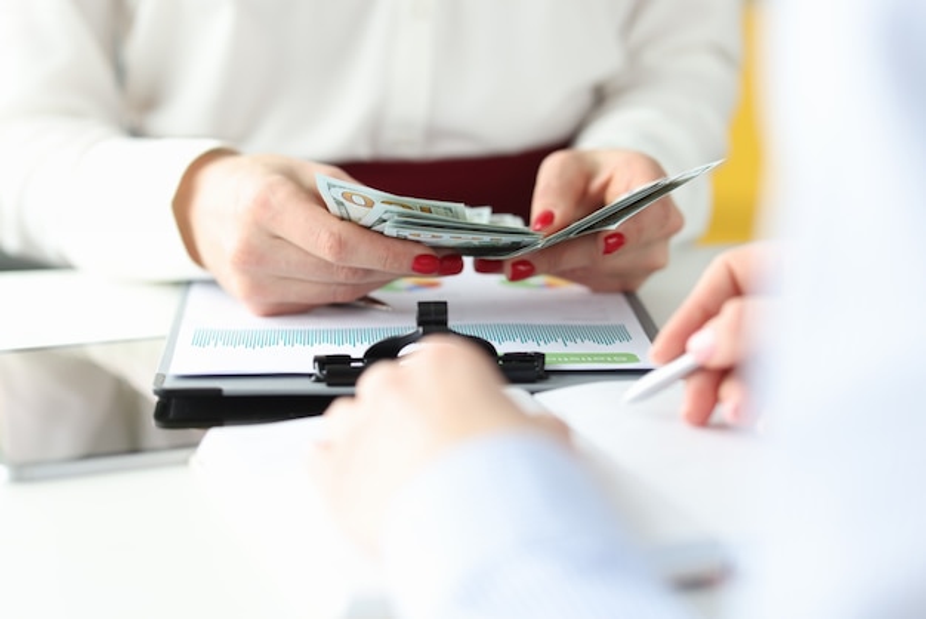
### depth from camera for the black clipboard at [308, 387]
Report lengths in cm. Leave out the unit.
78.4

### Which of the white pen at [661, 378] and the clipboard at [308, 342] is at the front, depth-wise?
white pen

### In this image, which is closer: point [768, 508] or point [238, 188]?
point [768, 508]

### Tell me how far into the scene point [190, 202] sits, measured from the camera. Report lengths in cm. Leave out the unit.
96.5

### How much is the distance from the clipboard at [308, 342] to the black clipboard at [308, 387] in cm? Leave out the unit.
6.5

